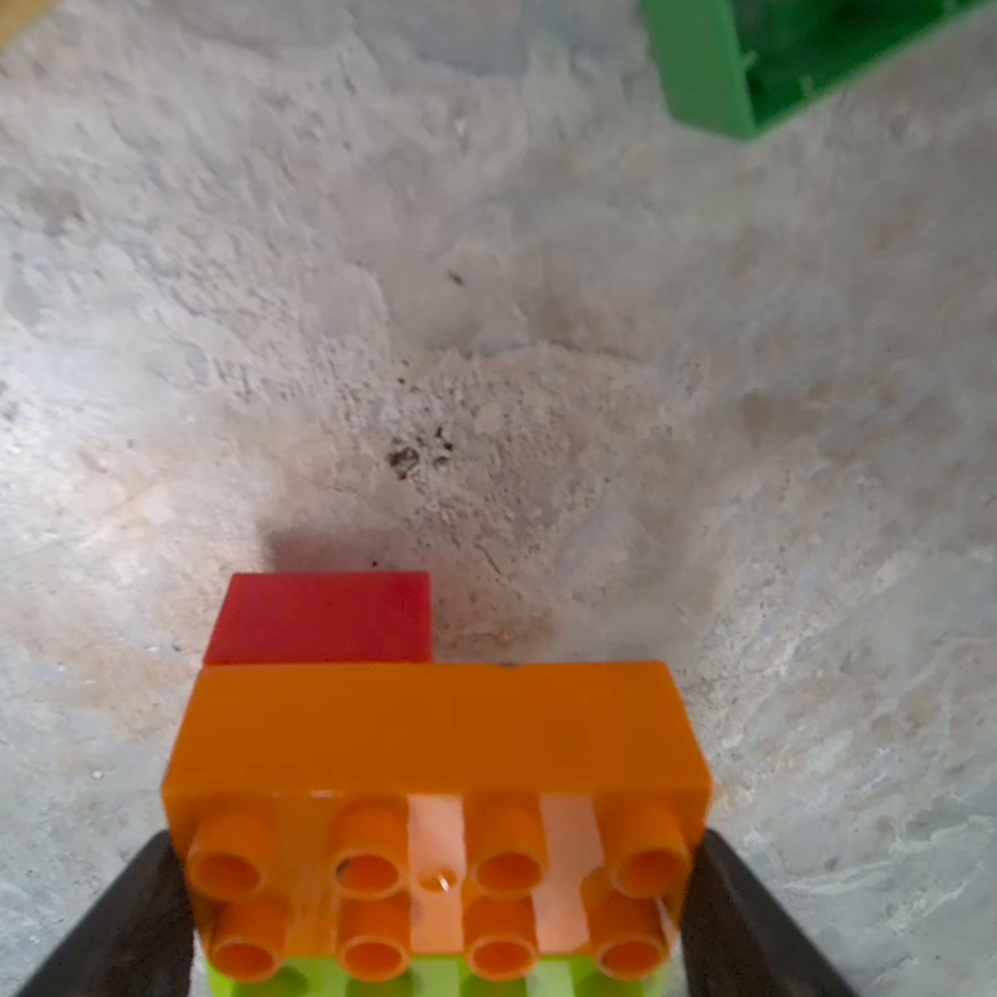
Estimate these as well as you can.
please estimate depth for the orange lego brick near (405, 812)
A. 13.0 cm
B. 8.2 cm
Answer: B.
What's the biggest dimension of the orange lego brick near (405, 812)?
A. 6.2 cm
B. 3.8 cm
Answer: A.
